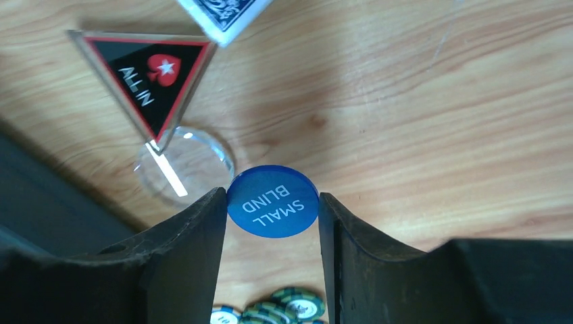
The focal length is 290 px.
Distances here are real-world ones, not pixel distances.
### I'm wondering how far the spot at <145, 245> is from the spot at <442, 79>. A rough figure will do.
~15 cm

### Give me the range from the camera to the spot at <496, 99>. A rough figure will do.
About 15 cm.

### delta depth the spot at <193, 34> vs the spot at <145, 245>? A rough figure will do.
Around 6 cm, I think.

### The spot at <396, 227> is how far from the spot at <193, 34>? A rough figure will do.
17 cm or so.

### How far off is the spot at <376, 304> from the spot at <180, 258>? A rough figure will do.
Just about 5 cm.

